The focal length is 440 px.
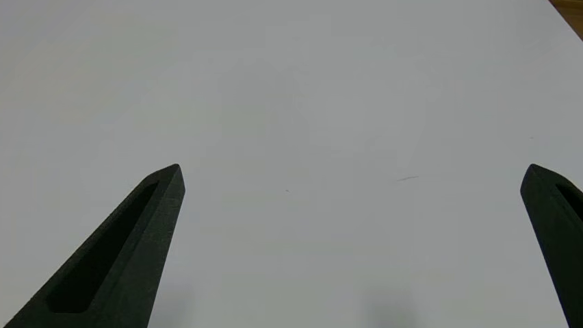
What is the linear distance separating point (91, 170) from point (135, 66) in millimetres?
126

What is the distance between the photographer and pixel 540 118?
349 mm

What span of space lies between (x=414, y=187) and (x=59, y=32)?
33.7cm

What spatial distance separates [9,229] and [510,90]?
38.2cm

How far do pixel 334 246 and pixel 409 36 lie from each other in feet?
0.916

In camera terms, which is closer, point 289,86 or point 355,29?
point 289,86

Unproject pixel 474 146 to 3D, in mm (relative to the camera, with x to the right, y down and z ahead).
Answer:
(134, -13, 318)

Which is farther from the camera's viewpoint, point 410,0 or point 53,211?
point 410,0

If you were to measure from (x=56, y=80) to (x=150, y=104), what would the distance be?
8.1 centimetres

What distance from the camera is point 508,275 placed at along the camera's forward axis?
23.5 centimetres

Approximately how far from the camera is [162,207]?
0.384ft

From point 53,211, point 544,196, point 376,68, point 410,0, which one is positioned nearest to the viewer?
point 544,196

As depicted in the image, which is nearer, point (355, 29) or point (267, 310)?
point (267, 310)

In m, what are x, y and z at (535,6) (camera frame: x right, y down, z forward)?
(0.288, -0.185, 0.520)

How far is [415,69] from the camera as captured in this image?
1.300ft

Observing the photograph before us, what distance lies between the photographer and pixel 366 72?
1.270 ft

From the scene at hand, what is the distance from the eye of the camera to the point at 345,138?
318 millimetres

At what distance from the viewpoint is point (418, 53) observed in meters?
0.421

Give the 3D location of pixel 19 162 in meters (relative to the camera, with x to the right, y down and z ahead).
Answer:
(-0.170, 0.000, 0.284)

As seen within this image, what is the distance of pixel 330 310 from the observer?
0.217m

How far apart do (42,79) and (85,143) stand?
91 mm

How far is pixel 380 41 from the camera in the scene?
1.425ft

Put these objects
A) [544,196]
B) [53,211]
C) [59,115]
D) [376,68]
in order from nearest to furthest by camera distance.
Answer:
[544,196] < [53,211] < [59,115] < [376,68]
